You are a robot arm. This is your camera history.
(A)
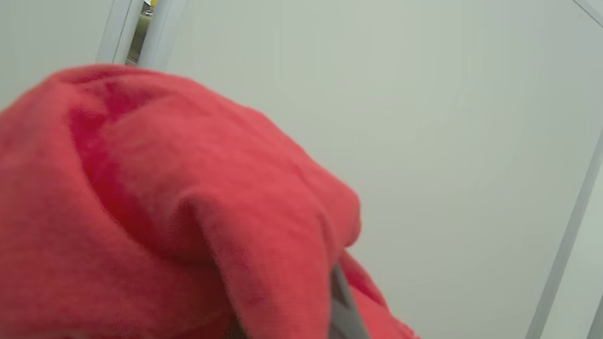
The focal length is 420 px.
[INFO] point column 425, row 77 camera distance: 768 millimeters
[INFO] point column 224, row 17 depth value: 587 millimeters
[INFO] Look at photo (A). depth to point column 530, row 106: 928 millimeters
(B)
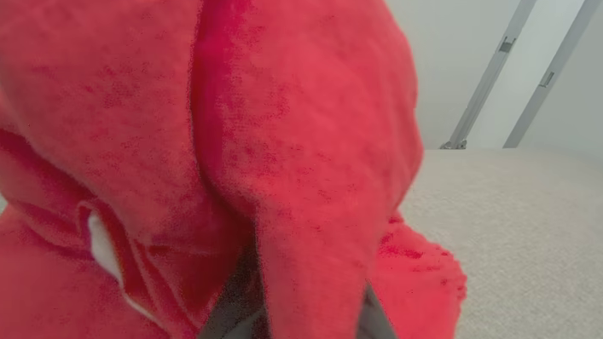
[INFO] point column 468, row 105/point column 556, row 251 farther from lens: Point column 468, row 105
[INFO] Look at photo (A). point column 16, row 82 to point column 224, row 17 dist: 266 millimeters
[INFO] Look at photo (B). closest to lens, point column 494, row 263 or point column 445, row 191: Point column 494, row 263
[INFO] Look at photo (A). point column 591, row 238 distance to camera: 983 millimeters
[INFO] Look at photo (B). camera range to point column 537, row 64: 1006 millimeters
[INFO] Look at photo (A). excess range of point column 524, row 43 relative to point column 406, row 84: 138 millimeters
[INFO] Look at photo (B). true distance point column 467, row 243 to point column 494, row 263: 25 millimeters
